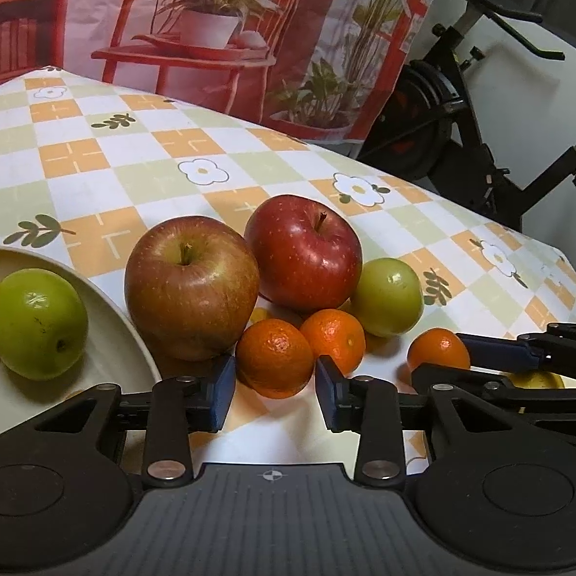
How broad is the red apple at (192, 274), in inches? Reply in plain English.
2.4 inches
Depth of the red apple at (192, 274) from the viewer, in inches? Reply in plain English.
The red apple at (192, 274) sits about 6.0 inches away.
